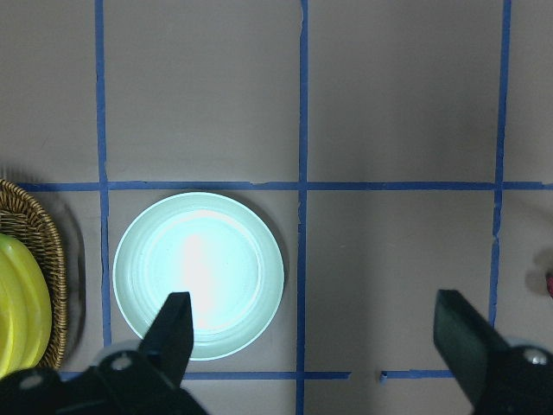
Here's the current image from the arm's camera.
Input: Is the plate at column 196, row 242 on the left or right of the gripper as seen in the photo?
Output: left
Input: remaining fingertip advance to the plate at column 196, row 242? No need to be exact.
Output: 31 centimeters
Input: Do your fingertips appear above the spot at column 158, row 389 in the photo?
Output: yes
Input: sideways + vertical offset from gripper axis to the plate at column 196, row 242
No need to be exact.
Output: 12 centimeters left; 7 centimeters down
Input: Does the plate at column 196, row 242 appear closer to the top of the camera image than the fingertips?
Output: yes
